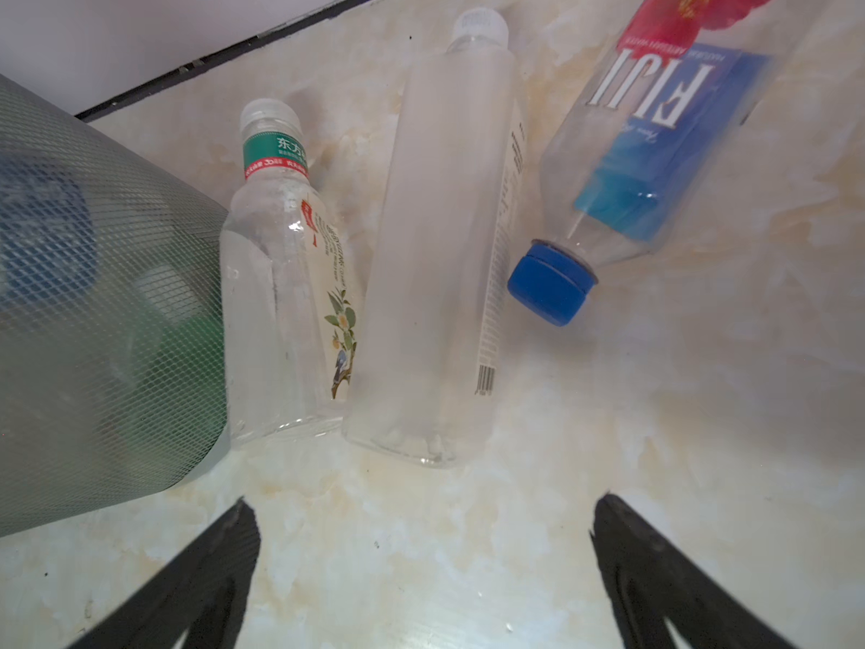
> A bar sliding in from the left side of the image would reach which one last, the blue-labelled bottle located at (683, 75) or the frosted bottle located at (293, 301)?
the blue-labelled bottle
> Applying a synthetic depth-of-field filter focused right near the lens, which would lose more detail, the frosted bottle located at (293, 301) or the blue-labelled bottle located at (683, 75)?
the frosted bottle
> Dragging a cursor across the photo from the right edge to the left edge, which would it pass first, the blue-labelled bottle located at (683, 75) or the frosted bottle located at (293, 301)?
the blue-labelled bottle
